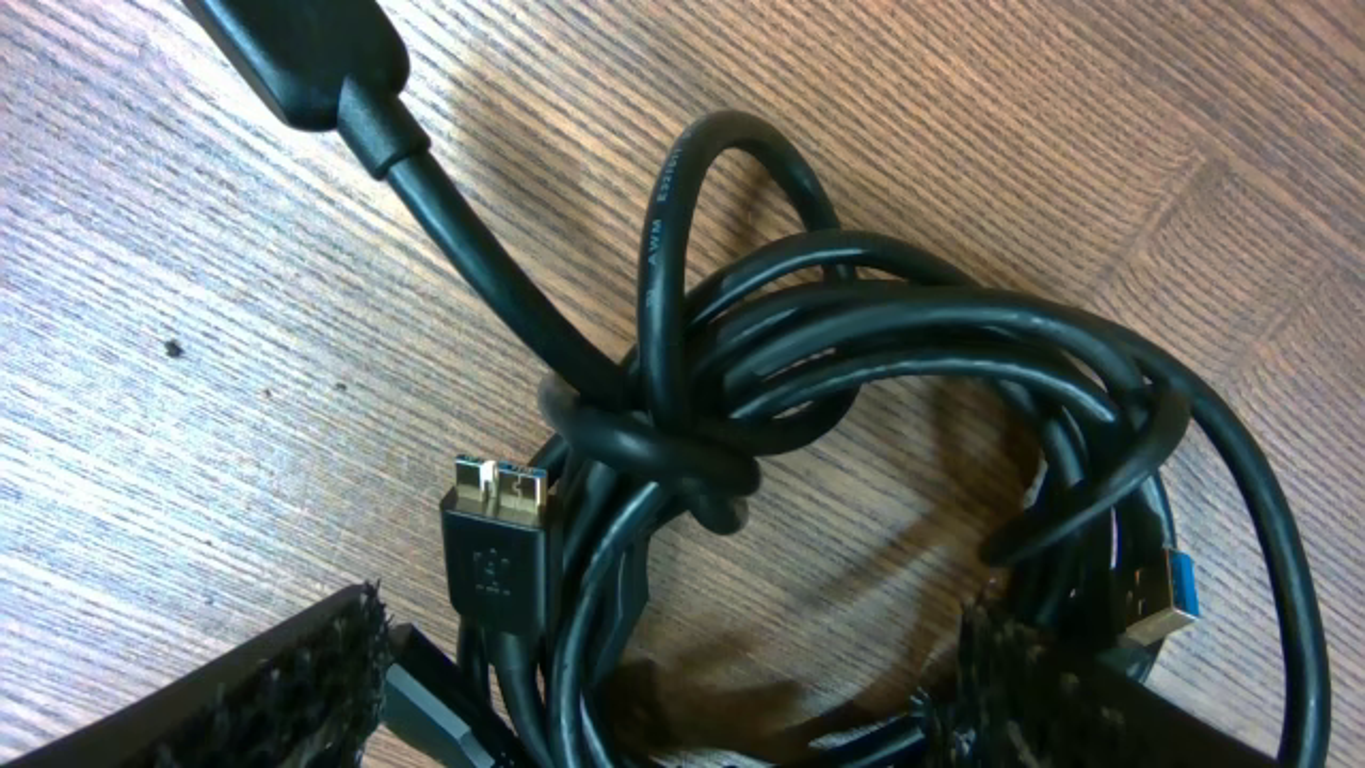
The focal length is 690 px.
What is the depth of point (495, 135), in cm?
12.1
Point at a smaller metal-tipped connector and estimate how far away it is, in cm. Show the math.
Location: (1159, 594)
Opposite edges: (1156, 563), (1163, 637)
Apparent size = sqrt((1163 - 1156)^2 + (637 - 563)^2) = 74 px
Real size: about 1.2 cm
Depth = focal length * real size / apparent size = 690 * 1.2 / 74 = 11.2 cm
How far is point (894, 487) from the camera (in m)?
0.143
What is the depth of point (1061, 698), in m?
0.074
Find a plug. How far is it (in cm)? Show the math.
Location: (500, 521)
Opposite edges: (444, 547), (559, 547)
Apparent size = 559 - 444 = 115 px
Real size: about 1.5 cm
Depth = focal length * real size / apparent size = 690 * 1.5 / 115 = 9.0 cm
